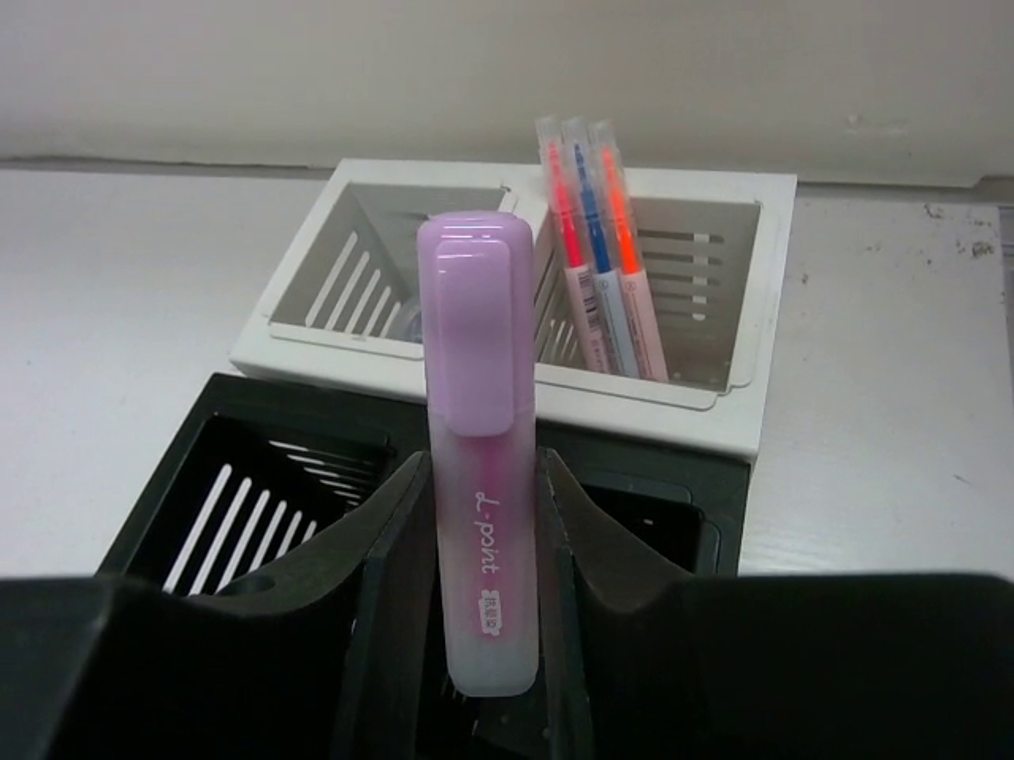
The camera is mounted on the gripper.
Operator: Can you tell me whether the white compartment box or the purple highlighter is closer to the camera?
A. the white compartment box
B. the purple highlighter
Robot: B
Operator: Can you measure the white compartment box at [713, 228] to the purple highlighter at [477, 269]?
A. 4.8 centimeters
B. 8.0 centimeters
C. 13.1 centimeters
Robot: C
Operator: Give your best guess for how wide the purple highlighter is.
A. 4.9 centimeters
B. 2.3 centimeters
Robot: B
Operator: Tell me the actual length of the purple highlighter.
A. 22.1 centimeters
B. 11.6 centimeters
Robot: B
